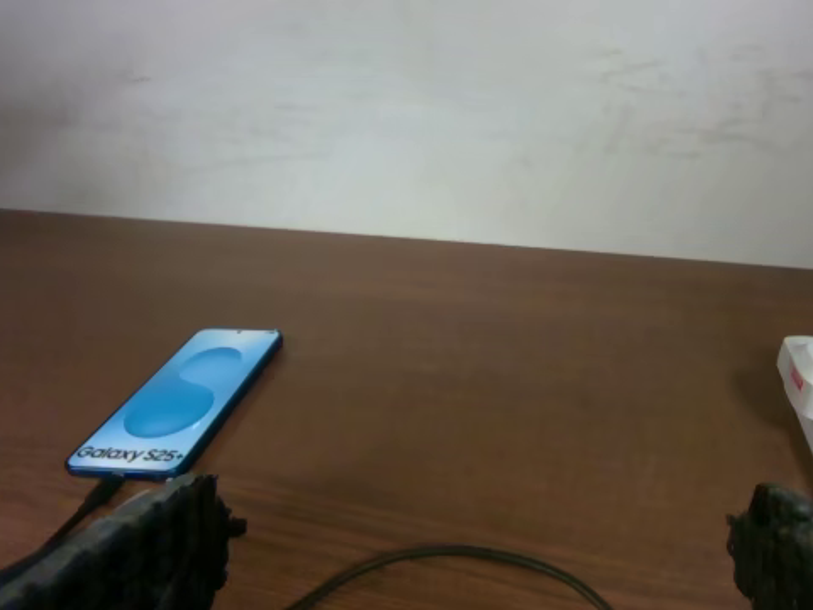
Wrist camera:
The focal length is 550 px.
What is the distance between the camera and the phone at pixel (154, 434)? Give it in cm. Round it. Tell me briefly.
It's roughly 35 centimetres from the lens.
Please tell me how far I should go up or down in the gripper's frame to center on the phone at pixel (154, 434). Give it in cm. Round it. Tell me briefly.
Shift 15 centimetres down.
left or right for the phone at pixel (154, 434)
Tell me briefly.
My answer: left.
